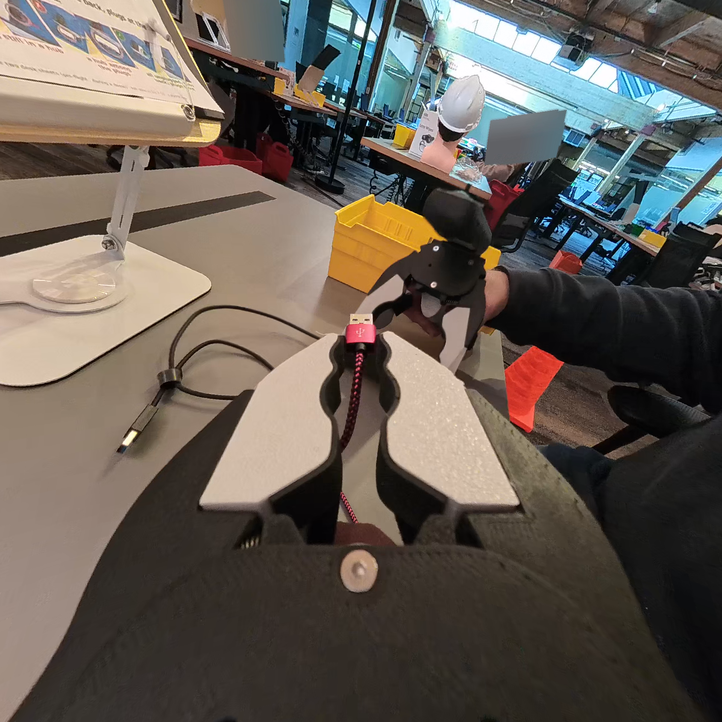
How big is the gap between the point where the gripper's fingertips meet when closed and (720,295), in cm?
48.0

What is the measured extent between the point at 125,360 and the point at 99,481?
0.115 meters

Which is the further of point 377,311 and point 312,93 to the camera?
point 312,93

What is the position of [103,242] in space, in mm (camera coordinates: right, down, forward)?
(-292, -134, 343)

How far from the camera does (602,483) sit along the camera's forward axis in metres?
0.320

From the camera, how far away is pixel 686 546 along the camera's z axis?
0.694ft

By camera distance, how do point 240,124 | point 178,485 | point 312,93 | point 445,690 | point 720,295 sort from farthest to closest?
1. point 312,93
2. point 240,124
3. point 720,295
4. point 178,485
5. point 445,690

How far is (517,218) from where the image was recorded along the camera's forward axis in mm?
2328

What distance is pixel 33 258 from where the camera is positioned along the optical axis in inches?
12.63

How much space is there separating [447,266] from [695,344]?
0.992 feet

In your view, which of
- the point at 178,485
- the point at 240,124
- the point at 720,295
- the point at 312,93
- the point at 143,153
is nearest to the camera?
the point at 178,485

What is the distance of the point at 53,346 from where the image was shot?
10.10 inches

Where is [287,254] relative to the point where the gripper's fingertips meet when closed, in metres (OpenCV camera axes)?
(-0.127, -0.174, 0.383)

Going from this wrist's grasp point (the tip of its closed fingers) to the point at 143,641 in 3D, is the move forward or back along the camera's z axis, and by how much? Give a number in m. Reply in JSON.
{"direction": "back", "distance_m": 0.101}

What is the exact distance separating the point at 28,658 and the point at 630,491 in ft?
1.380

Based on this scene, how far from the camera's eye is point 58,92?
0.189m

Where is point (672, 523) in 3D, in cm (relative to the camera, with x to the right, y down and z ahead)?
(23.4, 12.2, 22.7)

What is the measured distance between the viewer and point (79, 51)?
215 mm

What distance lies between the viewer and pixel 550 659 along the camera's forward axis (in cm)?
4.0

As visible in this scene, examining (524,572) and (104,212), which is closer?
(524,572)

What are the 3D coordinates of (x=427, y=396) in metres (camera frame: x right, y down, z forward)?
(0.020, 0.011, 0.091)

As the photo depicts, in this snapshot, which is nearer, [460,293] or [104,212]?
[460,293]

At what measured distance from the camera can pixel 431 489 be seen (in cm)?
6.5

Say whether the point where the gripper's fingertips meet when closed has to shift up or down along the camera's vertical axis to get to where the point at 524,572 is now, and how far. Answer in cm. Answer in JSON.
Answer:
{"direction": "down", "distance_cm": 4.5}

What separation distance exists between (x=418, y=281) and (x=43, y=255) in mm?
408

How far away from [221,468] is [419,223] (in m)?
0.629

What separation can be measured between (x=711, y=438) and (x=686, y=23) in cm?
705.6
